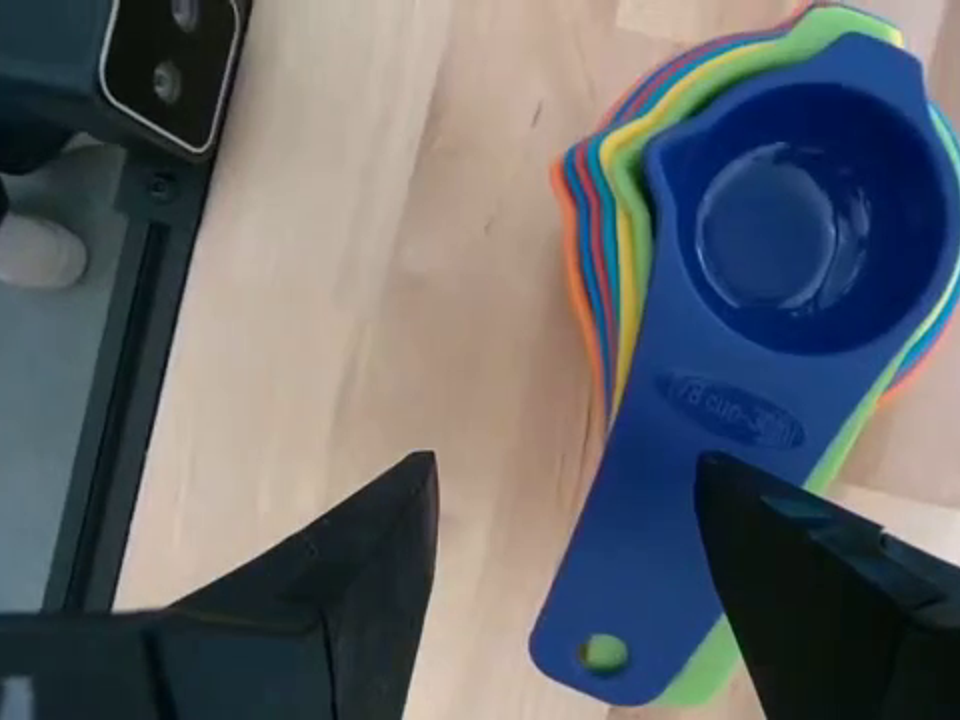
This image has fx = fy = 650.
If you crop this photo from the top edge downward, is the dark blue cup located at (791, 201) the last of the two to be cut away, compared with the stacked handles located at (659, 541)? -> no
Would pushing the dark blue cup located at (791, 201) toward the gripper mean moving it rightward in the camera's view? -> no
